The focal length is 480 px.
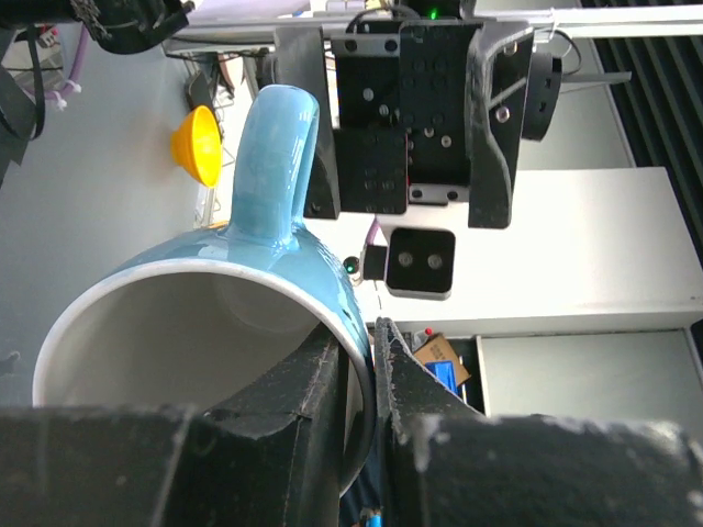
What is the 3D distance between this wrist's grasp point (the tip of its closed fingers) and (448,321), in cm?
249.6

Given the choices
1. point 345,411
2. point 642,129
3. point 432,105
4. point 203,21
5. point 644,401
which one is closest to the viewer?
point 345,411

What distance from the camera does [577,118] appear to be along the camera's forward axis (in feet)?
10.43

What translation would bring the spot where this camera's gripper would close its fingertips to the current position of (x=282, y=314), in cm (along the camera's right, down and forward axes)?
(-2.9, 0.0, 2.9)

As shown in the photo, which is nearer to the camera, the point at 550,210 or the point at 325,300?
the point at 325,300

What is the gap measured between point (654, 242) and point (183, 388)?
3071mm

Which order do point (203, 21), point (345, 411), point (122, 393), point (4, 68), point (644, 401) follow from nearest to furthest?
1. point (345, 411)
2. point (122, 393)
3. point (4, 68)
4. point (203, 21)
5. point (644, 401)

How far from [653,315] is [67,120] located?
112.14 inches

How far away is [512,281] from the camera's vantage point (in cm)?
260.5

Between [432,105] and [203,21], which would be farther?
[203,21]

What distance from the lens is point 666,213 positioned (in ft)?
8.88

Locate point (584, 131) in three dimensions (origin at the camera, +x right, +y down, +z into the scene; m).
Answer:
(1.585, -0.897, 3.128)

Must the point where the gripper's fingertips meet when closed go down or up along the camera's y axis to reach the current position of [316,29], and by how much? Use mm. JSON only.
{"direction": "up", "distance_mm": 111}

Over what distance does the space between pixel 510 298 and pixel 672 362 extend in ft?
3.43

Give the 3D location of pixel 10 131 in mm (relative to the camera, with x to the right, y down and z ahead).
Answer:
(-288, -112, 416)

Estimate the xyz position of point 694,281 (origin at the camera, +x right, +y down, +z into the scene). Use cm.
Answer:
(191.9, 10.1, 252.2)

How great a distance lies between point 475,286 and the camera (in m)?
2.61

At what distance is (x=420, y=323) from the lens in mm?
2596

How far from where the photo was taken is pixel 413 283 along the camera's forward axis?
287 millimetres

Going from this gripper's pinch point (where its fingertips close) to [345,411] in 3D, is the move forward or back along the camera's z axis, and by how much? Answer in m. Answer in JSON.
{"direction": "back", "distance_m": 0.038}

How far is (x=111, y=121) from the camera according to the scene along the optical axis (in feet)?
1.92

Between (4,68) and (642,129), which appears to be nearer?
(4,68)

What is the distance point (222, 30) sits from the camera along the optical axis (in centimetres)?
73.3

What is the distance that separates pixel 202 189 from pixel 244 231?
81.4cm

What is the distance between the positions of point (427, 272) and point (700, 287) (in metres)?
2.92

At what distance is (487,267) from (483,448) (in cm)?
273.1

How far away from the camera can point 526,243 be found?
8.841ft
